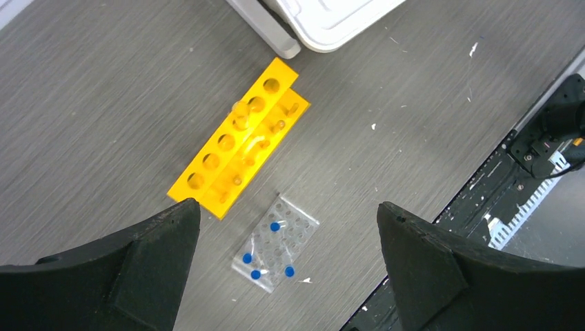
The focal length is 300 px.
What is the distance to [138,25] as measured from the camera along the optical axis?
0.458 metres

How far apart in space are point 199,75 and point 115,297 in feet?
1.452

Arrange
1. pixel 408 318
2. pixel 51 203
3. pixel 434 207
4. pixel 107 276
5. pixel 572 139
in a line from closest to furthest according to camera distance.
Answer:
pixel 107 276, pixel 408 318, pixel 51 203, pixel 434 207, pixel 572 139

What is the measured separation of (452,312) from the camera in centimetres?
7.9

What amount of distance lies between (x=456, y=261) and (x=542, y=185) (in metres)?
0.625

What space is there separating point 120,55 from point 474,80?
1.953 feet

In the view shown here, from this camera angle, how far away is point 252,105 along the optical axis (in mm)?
394

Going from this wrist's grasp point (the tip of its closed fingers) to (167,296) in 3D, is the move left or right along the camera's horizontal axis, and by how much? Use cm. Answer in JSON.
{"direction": "left", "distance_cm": 4.4}

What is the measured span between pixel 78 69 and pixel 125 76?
68 millimetres

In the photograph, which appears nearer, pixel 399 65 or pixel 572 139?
pixel 399 65

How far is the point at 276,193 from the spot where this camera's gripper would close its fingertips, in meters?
0.339

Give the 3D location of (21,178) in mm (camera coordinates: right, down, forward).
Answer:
(-404, 17, 439)

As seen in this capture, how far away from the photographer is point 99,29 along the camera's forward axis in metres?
0.451

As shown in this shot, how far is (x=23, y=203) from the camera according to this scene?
17.32 inches

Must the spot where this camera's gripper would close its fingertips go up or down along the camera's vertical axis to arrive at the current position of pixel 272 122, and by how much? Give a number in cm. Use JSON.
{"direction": "up", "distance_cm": 8.9}

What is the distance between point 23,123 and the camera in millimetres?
439

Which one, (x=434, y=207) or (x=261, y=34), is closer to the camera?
(x=261, y=34)

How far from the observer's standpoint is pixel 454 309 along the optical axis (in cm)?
7.8

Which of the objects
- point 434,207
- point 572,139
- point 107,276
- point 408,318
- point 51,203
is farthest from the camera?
point 572,139

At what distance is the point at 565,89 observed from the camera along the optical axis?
0.540 m

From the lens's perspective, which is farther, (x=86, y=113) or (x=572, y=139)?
(x=572, y=139)

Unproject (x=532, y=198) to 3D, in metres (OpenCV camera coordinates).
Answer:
(0.440, 0.058, 0.540)

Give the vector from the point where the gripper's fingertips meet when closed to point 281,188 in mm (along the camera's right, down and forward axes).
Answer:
(-14, 17, 338)

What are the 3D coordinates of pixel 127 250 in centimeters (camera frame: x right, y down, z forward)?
(-4.7, 2.4, 8.4)

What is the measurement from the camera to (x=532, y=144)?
0.525 m

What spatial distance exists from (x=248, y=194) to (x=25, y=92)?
0.365m

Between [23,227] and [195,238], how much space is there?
46.8cm
